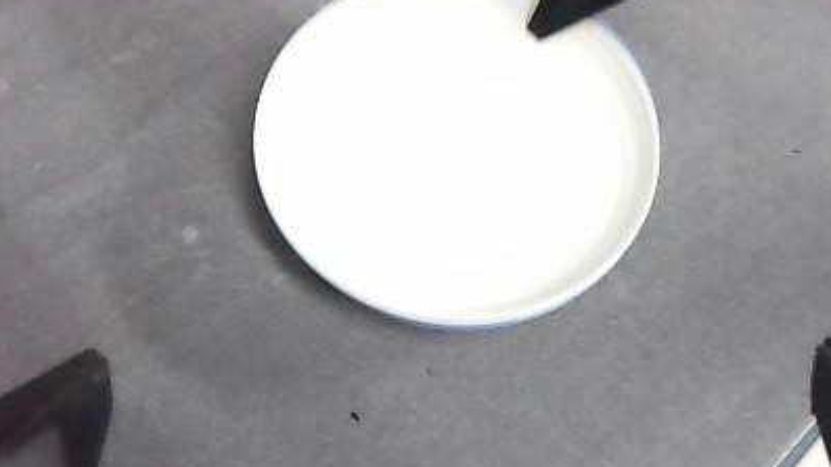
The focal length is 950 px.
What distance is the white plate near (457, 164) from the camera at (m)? 0.529
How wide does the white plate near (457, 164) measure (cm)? 21.5
